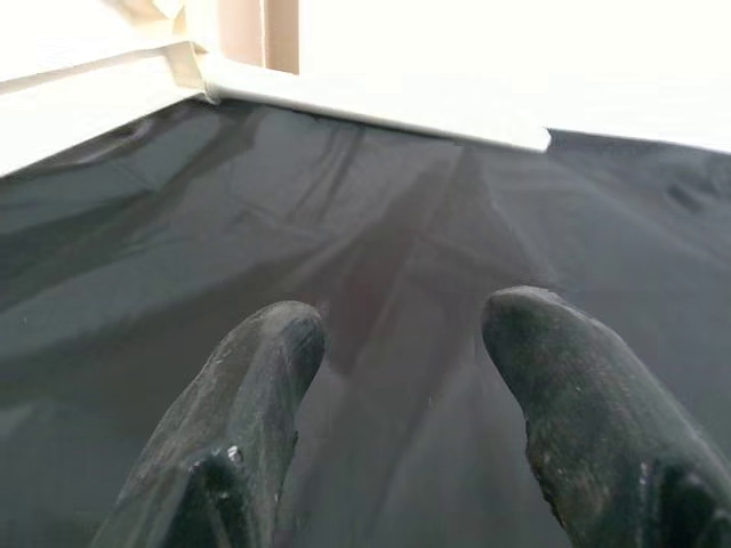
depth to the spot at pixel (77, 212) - 275 millimeters
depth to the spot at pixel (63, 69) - 309 millimeters
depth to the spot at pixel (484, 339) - 102 millimeters
